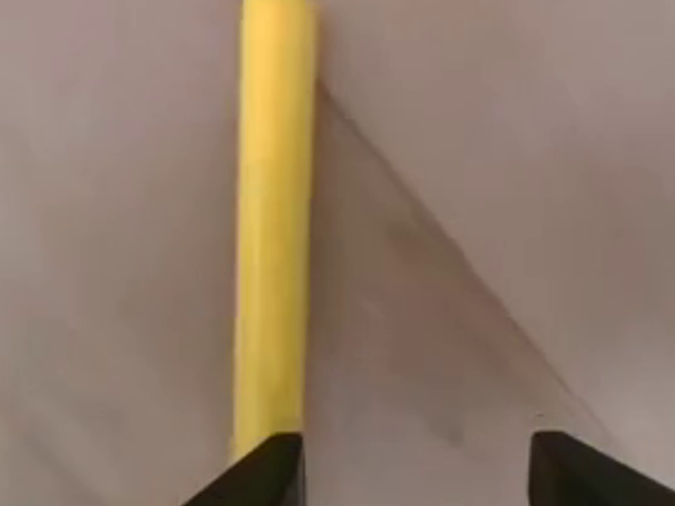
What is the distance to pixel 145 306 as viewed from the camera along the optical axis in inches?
4.57

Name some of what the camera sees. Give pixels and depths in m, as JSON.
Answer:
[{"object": "yellow marker", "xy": [274, 204], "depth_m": 0.106}]

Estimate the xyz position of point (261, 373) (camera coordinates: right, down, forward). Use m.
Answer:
(-0.010, 0.017, 0.111)

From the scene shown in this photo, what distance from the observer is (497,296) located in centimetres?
11.4

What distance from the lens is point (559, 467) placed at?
0.09 meters

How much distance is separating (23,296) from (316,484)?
0.169 feet

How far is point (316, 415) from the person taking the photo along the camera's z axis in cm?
11.9

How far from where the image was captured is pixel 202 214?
0.11 m

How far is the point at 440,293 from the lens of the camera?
114mm

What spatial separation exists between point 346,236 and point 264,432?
0.03 m

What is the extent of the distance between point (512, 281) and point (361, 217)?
2.3 centimetres

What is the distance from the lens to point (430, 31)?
106 millimetres

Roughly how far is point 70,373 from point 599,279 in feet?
0.26

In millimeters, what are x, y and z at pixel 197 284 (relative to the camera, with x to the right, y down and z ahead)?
(-20, 5, 115)

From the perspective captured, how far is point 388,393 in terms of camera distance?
0.12m
